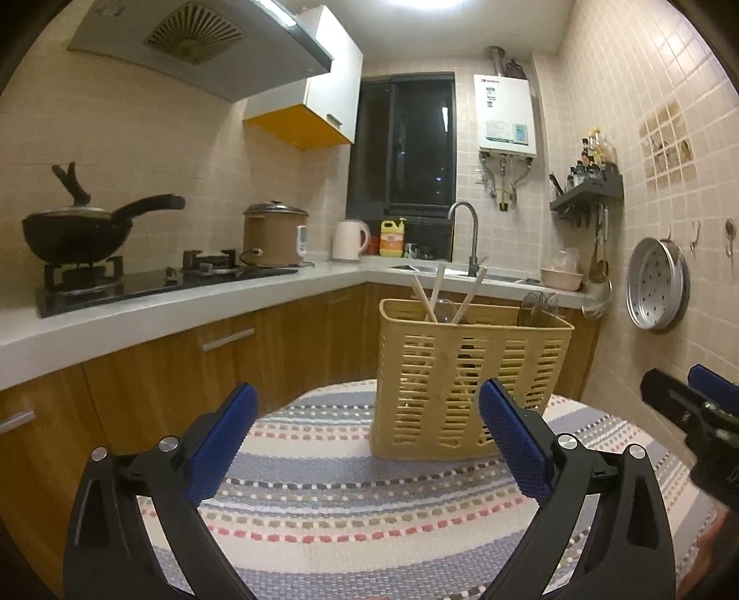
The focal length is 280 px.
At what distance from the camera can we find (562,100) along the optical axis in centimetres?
103.5

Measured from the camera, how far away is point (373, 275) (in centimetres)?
115.4

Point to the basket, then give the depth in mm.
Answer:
(467, 379), 223 mm

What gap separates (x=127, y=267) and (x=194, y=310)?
599 mm

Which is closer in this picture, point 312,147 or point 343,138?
point 343,138

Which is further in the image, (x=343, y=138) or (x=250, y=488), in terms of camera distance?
(x=343, y=138)

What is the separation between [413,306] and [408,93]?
6.290ft

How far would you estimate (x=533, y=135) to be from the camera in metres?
1.173

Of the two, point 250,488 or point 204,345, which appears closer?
point 250,488

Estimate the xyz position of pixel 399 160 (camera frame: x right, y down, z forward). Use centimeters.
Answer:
(18.9, -93.6, 164.5)

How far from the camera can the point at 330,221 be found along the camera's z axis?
5.263ft

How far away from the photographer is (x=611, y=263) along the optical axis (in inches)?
30.81

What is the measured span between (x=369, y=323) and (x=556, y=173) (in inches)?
50.48

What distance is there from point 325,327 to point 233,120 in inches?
40.12

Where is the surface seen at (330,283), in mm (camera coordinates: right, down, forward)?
(-120, -73, 865)

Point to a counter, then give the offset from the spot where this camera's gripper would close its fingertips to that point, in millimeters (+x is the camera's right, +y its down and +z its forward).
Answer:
(139,309), offset (-318, -31, 166)

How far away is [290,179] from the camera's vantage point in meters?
1.466

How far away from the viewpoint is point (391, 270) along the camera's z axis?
118.0 cm

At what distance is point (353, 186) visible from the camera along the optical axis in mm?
1775
